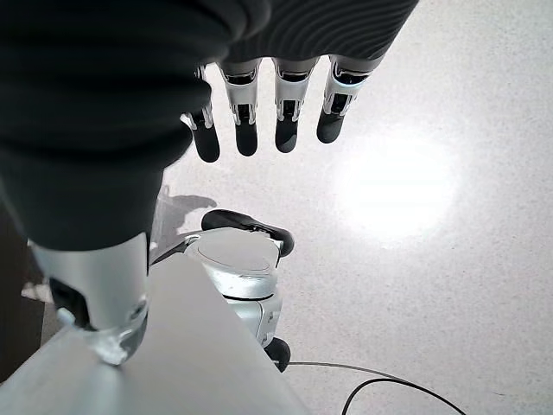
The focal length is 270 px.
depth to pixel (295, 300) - 57.9 cm
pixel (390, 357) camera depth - 56.0 cm
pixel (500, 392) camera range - 54.0 cm
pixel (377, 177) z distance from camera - 55.9 cm
